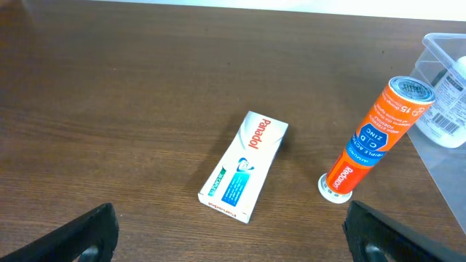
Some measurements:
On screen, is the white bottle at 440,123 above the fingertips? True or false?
True.
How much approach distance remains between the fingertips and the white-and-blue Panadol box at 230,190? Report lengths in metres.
Approximately 0.100 m.
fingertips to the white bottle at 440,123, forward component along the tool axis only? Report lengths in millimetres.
Approximately 167 mm.
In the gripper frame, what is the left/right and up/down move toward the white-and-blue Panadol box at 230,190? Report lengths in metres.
Left 0.002 m, down 0.072 m.
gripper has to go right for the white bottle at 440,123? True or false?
True.
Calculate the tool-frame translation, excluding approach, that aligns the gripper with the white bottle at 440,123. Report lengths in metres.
Right 0.231 m, down 0.034 m.
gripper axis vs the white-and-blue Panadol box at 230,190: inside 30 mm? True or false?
False.
